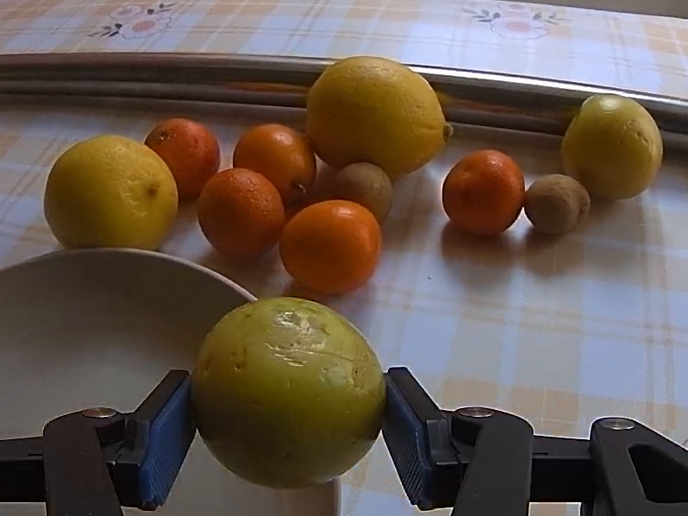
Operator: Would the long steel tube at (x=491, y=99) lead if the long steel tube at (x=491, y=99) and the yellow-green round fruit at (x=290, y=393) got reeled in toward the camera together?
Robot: no
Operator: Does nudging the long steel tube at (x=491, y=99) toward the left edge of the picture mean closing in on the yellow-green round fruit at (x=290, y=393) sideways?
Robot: yes
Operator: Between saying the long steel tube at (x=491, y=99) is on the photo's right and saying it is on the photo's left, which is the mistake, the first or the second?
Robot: the second
